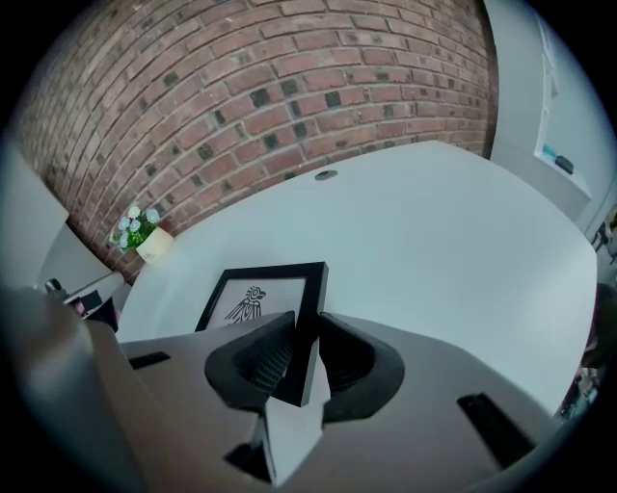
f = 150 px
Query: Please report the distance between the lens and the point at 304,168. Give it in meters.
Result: Roughly 0.406 m from the viewpoint.
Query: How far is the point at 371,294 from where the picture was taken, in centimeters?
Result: It's roughly 13.4 cm from the lens.
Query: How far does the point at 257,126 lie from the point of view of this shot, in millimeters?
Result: It's 301 mm away.
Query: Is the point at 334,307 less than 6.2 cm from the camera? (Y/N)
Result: N
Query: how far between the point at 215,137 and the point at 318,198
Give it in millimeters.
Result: About 322 mm, straight-line.
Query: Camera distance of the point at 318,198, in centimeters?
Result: It's about 27.7 cm away.
